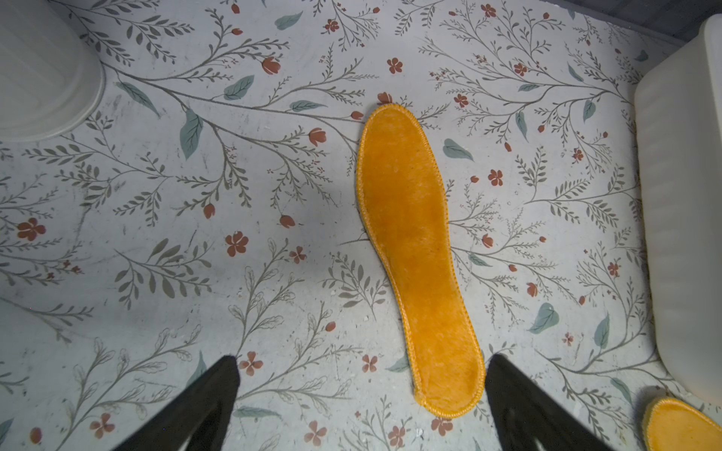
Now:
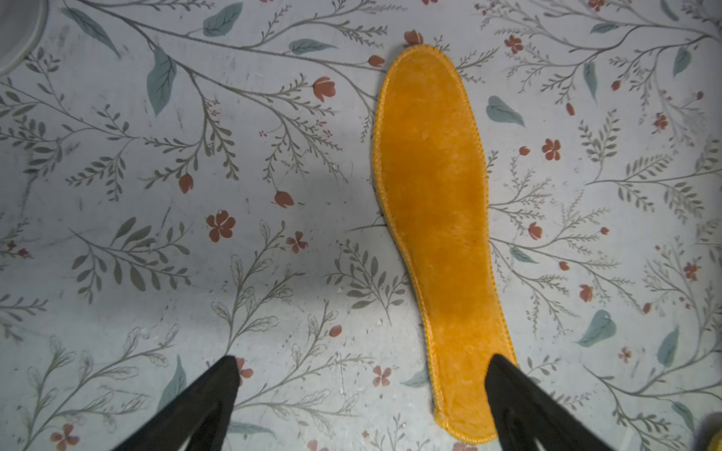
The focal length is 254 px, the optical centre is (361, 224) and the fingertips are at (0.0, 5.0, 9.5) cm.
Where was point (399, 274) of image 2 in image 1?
[380, 278]
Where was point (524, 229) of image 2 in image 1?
[478, 239]
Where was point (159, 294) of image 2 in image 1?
[185, 300]
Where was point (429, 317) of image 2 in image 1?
[405, 310]
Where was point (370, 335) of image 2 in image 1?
[358, 329]
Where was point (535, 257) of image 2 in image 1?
[489, 261]
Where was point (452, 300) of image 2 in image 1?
[423, 296]
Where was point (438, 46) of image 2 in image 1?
[403, 104]
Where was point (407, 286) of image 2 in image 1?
[387, 287]
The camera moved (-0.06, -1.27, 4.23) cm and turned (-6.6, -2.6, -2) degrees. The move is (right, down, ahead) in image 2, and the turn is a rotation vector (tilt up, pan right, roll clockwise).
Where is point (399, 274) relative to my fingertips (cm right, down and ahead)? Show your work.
In image 1: (380, 278)
Lens distortion: small
With the camera's turn undone = (380, 278) rotated by (6.6, 2.6, 2) degrees = (390, 249)
Disparity in y = 249 - 274 = -25 px
Pixels from centre = 249 - 224 = 25 px
Depth = (focal length × move down - pixels from centre × move ahead) / disparity = (254 × (-1.27) - 25 × 4.23) / (-25) = (-322.58 - 105.75) / (-25) = -428.33 / (-25) = 17.1 cm
Right of the camera ≈ 2.6 cm
Down from the camera ≈ 3.1 cm
Offset = (right, down, depth) - fingertips = (2.6, 3.1, 17.1) - (0.0, 5.0, 9.5) = (2.6, -1.9, 7.6) cm
Between the fingers? no
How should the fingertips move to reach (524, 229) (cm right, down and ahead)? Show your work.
In image 1: (478, 239)
Lens distortion: small
With the camera's turn undone = (478, 239) rotated by (6.6, 2.6, 2) degrees = (492, 214)
Disparity in x = 492 - 524 = -32 px
Pixels from centre = 492 - 361 = 131 px
Depth = (focal length × move right - pixels from centre × move ahead) / disparity = (254 × (-0.06) - 131 × 4.23) / (-32) = (-15.24 - 554.13) / (-32) = -569.37 / (-32) = 17.8 cm
Right of the camera = (x - centre x) × depth / focal length = (524 - 361) × 17.8 / 254 = 11.4 cm
Down from the camera = (y - centre y) × depth / focal length = (229 - 224) × 17.8 / 254 = 0.4 cm
Offset = (right, down, depth) - fingertips = (11.4, 0.4, 17.8) - (0.0, 5.0, 9.5) = (11.4, -4.6, 8.3) cm
Between the fingers? no
